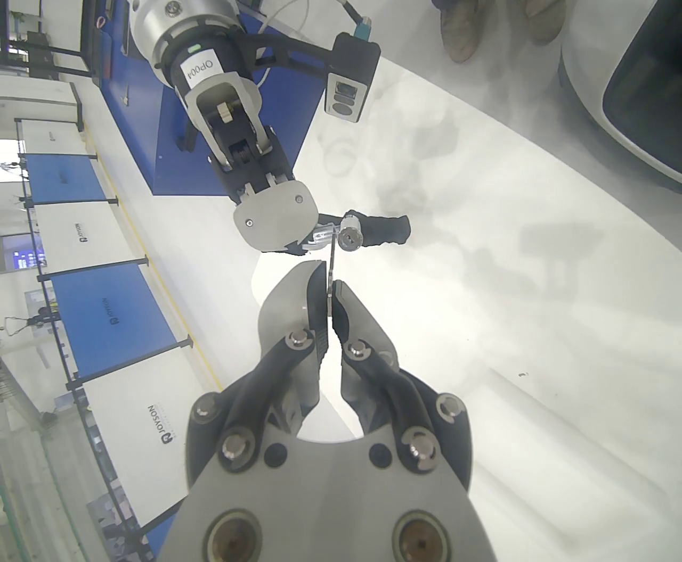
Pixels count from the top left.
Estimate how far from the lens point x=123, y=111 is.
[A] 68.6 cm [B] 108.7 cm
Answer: [A] 68.6 cm
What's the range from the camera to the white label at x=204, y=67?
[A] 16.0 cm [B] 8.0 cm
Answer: [A] 16.0 cm
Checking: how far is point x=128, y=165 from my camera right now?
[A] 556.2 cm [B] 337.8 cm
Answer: [B] 337.8 cm
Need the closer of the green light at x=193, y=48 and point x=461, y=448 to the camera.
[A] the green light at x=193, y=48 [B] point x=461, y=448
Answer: [B] point x=461, y=448
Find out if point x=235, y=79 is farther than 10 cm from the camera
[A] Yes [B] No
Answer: [A] Yes
